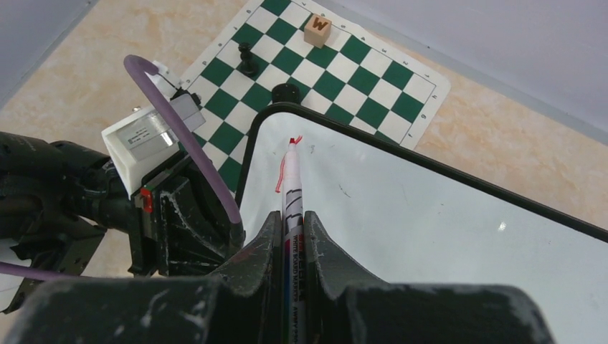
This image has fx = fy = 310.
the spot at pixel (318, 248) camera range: 9.4 cm
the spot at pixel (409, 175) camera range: 18.6 cm
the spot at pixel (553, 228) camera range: 17.4 cm
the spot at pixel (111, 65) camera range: 45.0 cm
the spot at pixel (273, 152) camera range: 20.7 cm
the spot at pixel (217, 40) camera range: 46.4 cm
